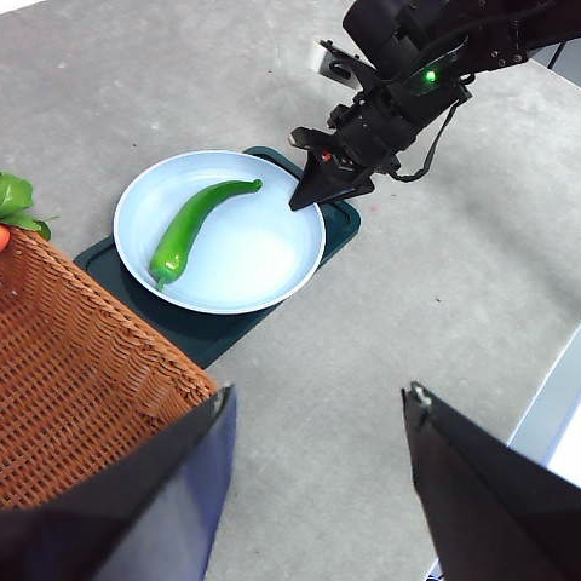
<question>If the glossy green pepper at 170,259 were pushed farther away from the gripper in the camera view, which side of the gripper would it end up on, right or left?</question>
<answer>left</answer>
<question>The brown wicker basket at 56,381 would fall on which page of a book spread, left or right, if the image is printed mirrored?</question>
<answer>right</answer>
